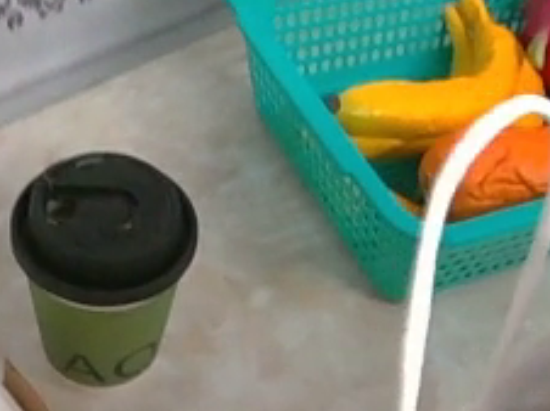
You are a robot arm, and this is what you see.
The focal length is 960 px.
Prompt: Suppose the takeout coffee moved straight down the image without any sideways drift. Would it end up in the left half of the frame?
Response: yes

Prompt: Which way, right or left, should the takeout coffee be pushed, as seen from the camera, to bring it to the middle of the picture?
Response: right

